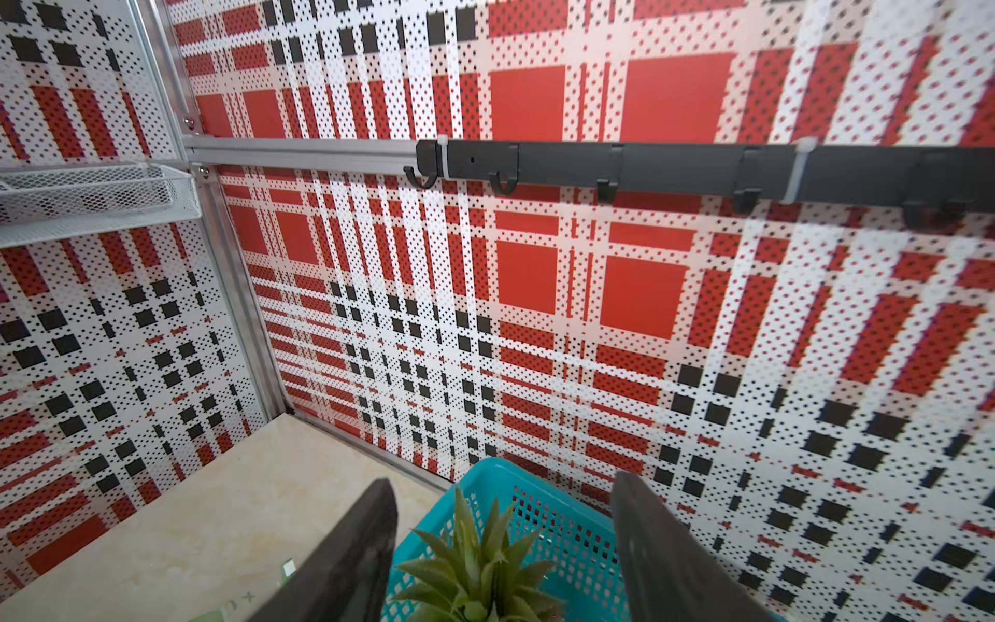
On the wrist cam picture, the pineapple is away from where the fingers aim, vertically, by 15.2cm down.
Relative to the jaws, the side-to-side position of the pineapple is 1.7cm left.
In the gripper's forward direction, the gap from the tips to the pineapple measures 5.8cm.
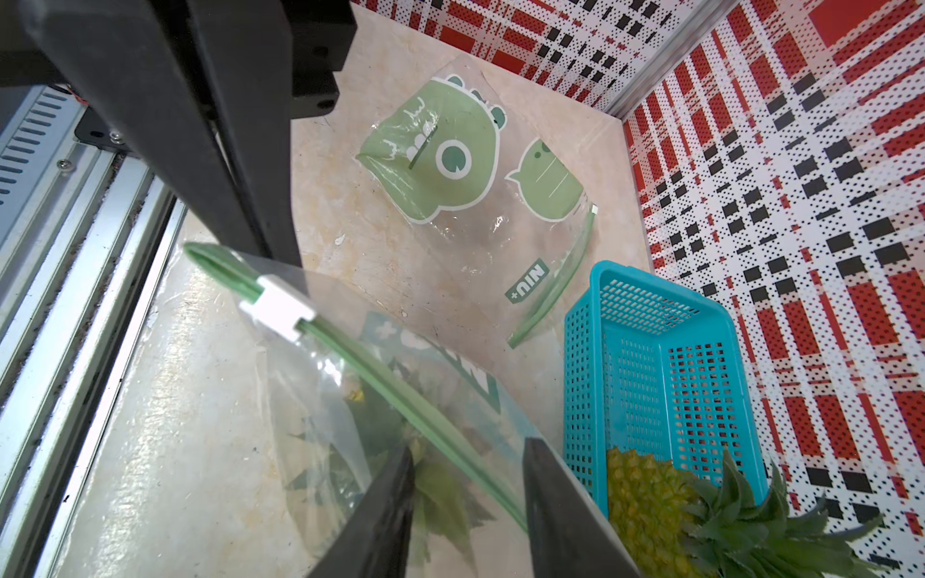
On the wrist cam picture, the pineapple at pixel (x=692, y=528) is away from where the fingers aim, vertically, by 20.7cm down.
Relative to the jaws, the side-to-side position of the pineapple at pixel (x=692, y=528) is 19.0cm right.
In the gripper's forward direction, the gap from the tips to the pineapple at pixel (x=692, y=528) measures 9.8cm.
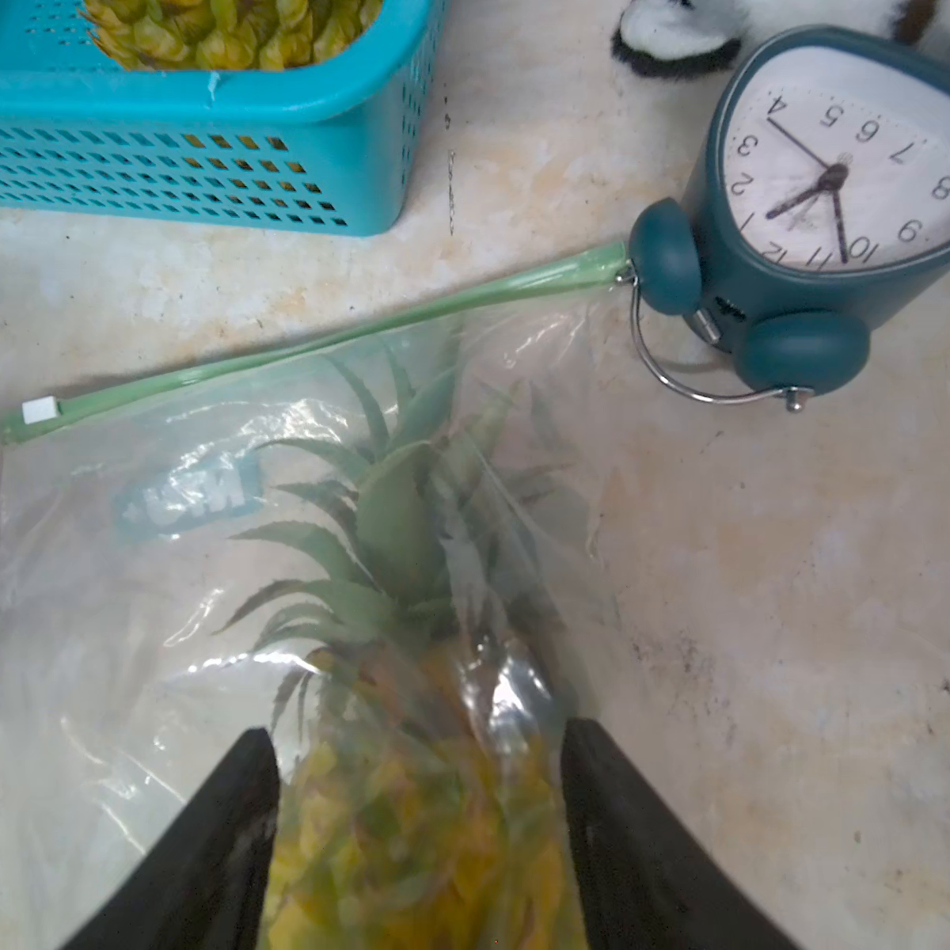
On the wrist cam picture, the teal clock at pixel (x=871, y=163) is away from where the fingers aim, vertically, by 9.3cm up.
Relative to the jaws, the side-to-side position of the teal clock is 13.8cm right.
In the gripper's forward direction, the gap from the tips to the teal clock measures 12.2cm.
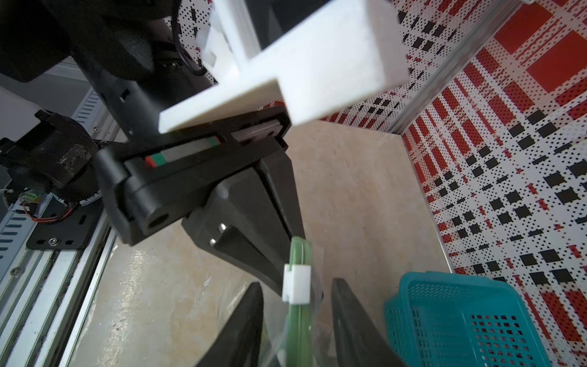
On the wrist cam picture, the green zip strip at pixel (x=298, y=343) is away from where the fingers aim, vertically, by 0.7cm down.
